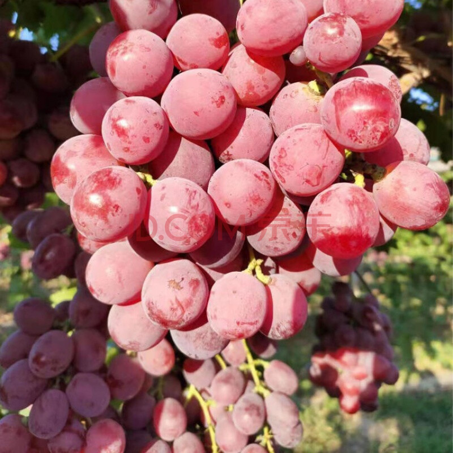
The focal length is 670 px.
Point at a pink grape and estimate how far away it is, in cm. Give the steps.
Pixel: (360, 114)
Endpoints: (322, 103), (398, 124)
Size in the image = sqrt((398 - 322)^2 + (124 - 103)^2) = 79 px
Actual size ≈ 2.6 cm
Distance = focal length * actual size / size in the image = 670 * 2.6 / 79 = 22.1 cm
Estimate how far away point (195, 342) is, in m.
0.258
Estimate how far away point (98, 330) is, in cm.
31.1
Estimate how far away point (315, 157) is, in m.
0.225
